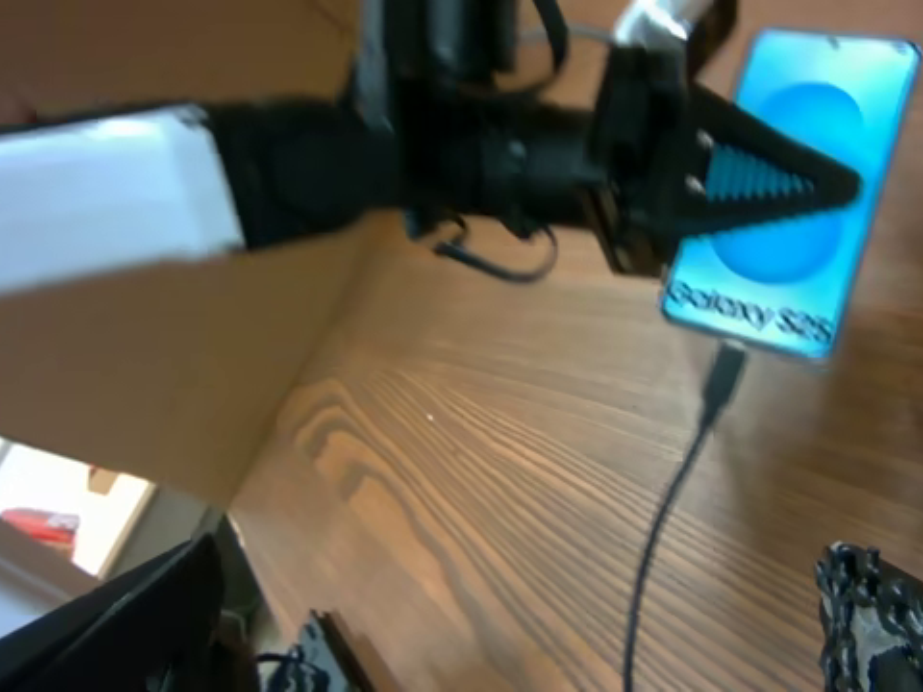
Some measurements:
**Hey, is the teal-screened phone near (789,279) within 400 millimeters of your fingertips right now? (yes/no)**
yes

